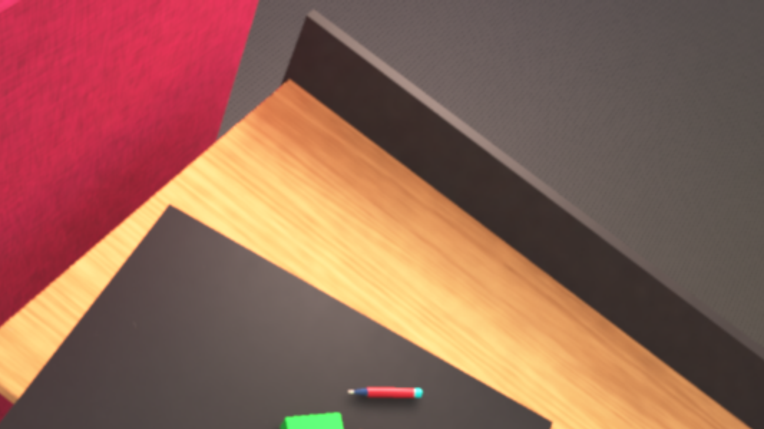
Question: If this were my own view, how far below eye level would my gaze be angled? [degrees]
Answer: roughly 50 degrees

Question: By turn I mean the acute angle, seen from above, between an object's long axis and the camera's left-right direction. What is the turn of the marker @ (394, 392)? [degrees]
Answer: roughly 7 degrees

